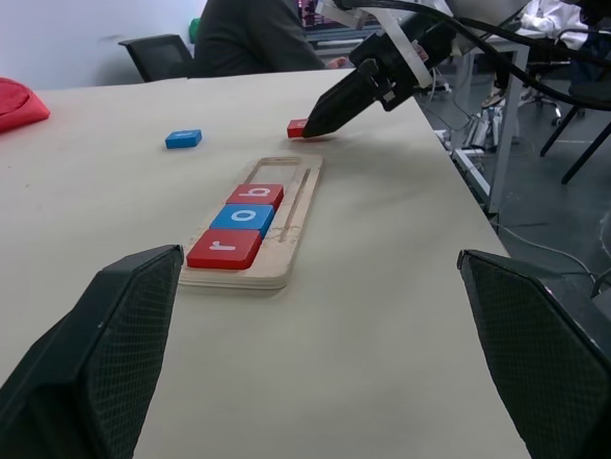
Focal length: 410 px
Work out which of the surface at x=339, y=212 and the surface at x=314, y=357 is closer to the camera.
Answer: the surface at x=314, y=357
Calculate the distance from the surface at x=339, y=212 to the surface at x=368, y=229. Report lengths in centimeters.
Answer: about 2.7 centimetres
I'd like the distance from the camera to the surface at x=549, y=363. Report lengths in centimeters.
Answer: about 6.8 centimetres
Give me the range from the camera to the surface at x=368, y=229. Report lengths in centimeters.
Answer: about 23.7 centimetres
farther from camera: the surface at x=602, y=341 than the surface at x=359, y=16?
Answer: no
